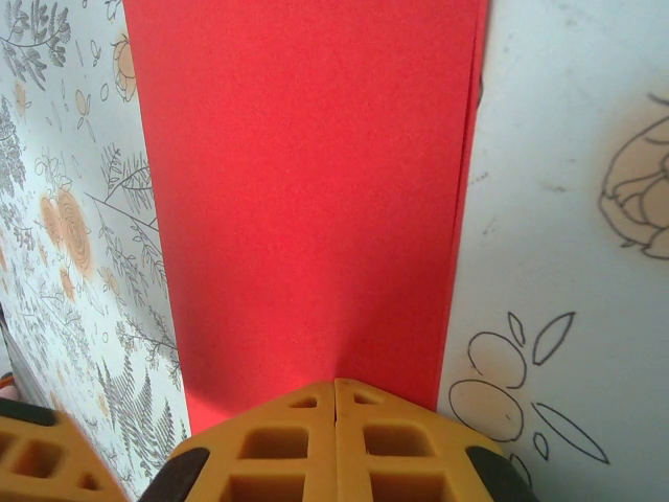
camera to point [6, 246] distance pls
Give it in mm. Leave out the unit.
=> 366
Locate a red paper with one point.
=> [304, 200]
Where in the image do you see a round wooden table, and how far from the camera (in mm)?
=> not in view
